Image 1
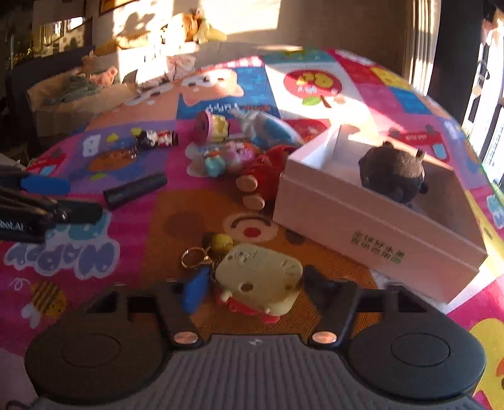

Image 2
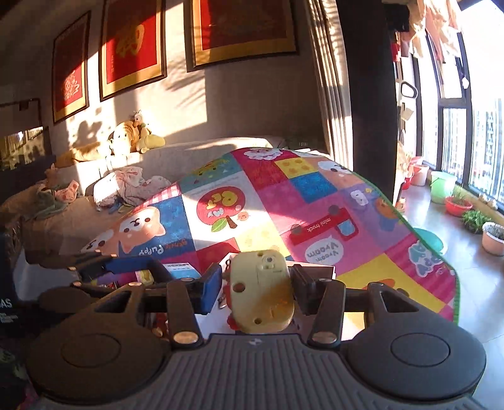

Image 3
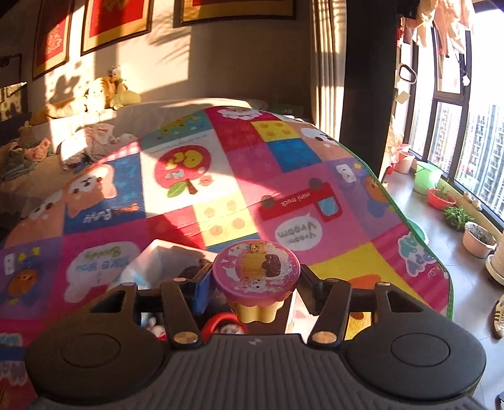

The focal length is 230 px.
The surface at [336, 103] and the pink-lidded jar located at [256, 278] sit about 96.1 cm from each other.
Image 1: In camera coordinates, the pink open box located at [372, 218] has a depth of 16.4 cm.
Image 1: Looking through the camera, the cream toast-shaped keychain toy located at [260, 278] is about 14.3 cm away.
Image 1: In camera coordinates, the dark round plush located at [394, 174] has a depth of 22.7 cm.
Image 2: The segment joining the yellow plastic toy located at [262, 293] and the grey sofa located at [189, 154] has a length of 132.3 cm.
